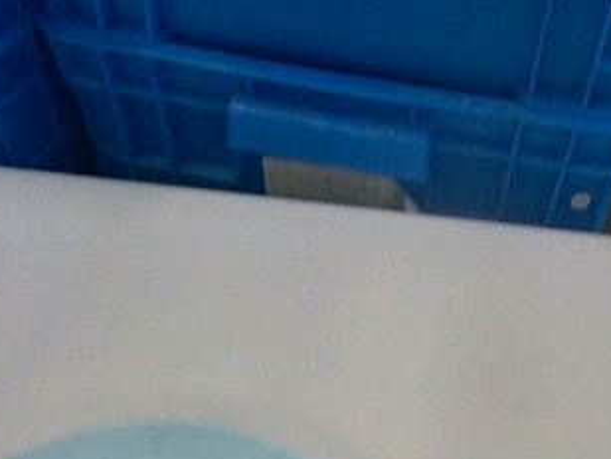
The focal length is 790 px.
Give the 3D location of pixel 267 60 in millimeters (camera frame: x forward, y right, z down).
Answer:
(406, -17, -81)

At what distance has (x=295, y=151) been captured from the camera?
0.420 metres

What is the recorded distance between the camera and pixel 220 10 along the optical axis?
0.396 m

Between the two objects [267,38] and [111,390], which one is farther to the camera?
[267,38]

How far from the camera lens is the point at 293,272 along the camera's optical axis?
37.1 cm

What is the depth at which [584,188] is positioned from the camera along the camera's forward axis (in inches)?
16.09

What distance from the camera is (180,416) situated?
0.311 m

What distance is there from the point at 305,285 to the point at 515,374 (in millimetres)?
103

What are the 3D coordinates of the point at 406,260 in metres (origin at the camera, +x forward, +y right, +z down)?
(0.375, 0.048, 0.015)

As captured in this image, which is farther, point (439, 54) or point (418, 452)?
point (439, 54)

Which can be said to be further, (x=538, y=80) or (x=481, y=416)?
(x=538, y=80)

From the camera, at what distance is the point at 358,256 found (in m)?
0.378

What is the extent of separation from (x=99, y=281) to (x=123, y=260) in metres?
0.016

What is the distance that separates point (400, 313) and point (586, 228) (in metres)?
0.142

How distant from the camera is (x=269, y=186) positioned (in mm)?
462

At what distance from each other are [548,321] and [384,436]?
9.8 centimetres

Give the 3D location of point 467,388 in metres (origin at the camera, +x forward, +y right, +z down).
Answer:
(0.318, 0.066, 0.065)

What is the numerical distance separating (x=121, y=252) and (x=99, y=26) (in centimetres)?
11.3

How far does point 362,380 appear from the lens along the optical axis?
0.323 metres

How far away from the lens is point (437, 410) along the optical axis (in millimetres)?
310

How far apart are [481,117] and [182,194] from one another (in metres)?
0.152
